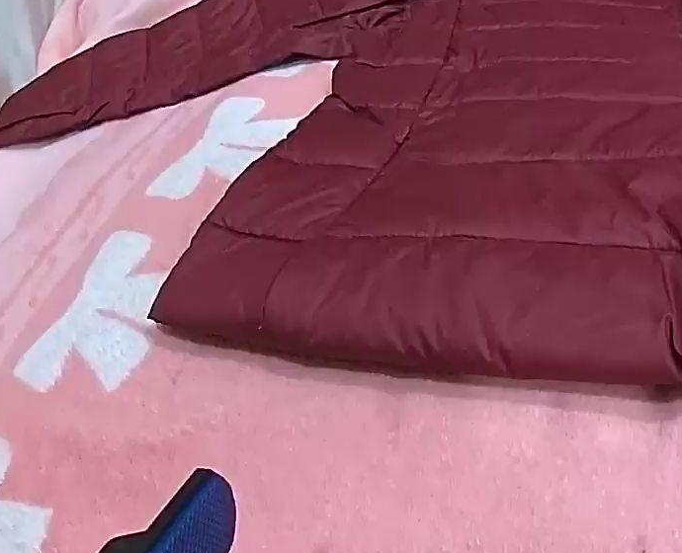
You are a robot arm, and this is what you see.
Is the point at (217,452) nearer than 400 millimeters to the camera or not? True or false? true
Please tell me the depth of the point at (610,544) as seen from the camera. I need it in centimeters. 16.5 centimeters
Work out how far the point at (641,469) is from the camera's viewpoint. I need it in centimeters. 17.9 centimeters
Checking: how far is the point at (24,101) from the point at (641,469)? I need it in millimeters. 626 millimeters
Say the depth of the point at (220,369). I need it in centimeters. 26.5 centimeters
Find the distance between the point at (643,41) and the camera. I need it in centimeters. 34.9 centimeters
